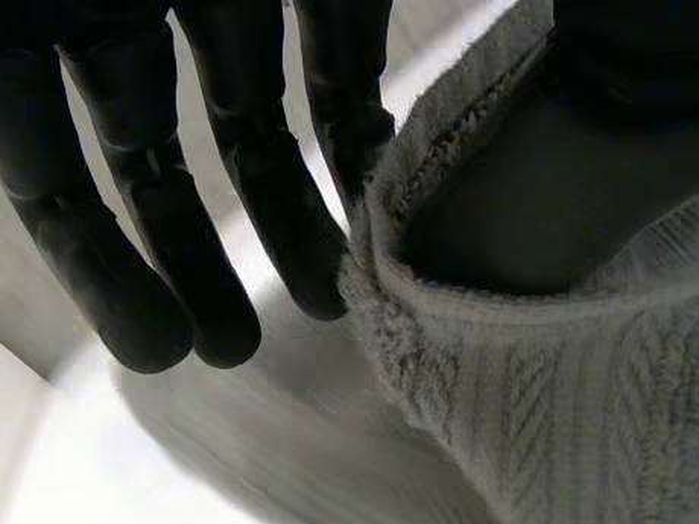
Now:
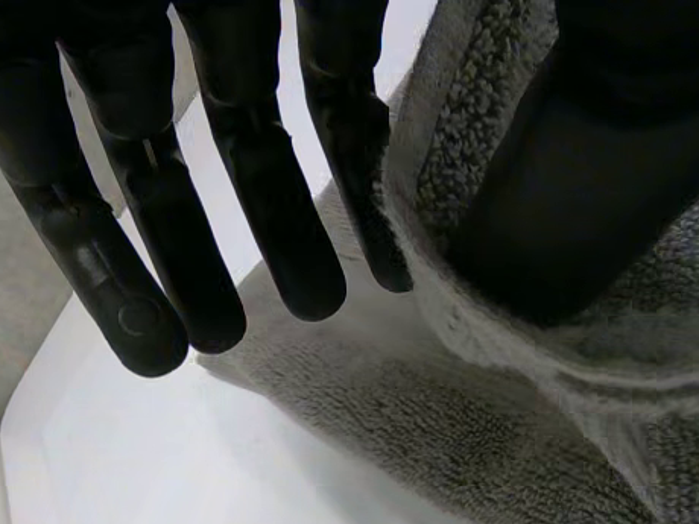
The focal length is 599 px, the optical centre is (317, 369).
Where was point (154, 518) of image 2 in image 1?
[120, 502]
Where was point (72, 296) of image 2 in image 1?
hidden
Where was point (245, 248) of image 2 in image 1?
hidden
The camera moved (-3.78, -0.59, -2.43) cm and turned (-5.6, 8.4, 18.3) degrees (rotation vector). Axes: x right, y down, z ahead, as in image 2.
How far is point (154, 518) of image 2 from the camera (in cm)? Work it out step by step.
Match in image 1: (120, 502)
Lens distortion: small
With the camera's turn undone = (120, 502) rotated by (5.6, -8.4, -18.3) degrees = (70, 519)
Shift in x = 70 - 154 = -84 px
Pixels from centre = 70 - 317 = -247 px
Depth = (focal length · move right - pixels from centre · move ahead) / shift = (599 · (-3.78) - (-247) · (-2.43)) / (-84) = (-2264.22 - 600.21) / (-84) = -2864.43 / (-84) = 34.1 cm
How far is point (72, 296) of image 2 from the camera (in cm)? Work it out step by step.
Match in image 1: hidden, so can't triangulate
Estimated depth ≈ 65.3 cm
